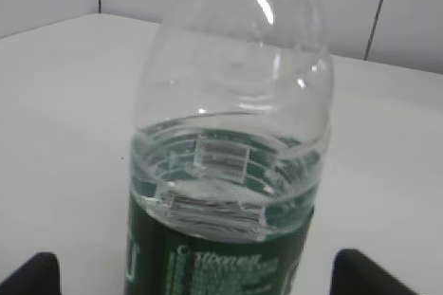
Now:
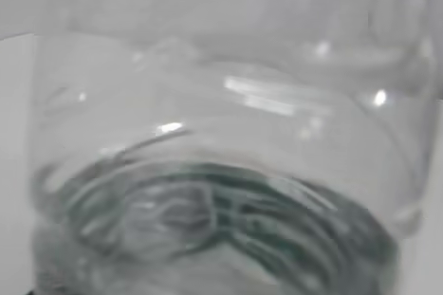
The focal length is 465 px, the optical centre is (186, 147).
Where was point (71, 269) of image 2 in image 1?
on the gripper
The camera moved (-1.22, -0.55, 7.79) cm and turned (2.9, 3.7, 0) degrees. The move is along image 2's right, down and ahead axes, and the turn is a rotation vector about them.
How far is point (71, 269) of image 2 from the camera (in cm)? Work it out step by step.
Same point in image 1: it moves with the camera, so can't triangulate
Estimated depth ~ 10.5 cm
